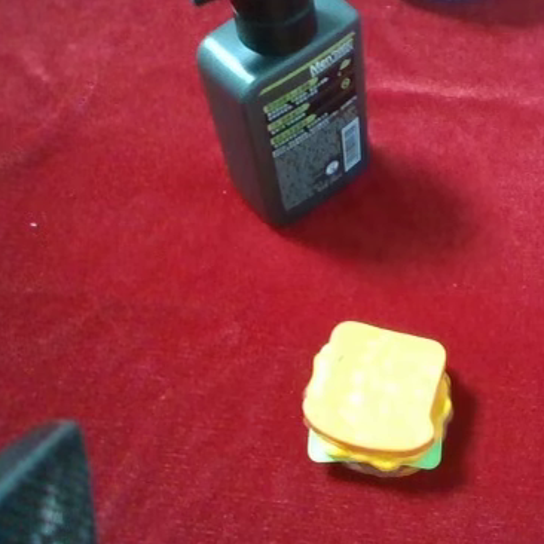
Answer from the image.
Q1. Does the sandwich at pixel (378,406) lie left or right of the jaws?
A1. left

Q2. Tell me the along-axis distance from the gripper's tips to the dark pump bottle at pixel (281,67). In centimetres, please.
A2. 25.1 centimetres

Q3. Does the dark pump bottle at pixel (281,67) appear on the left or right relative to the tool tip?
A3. left

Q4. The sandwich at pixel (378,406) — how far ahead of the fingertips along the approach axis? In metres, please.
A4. 0.201 metres

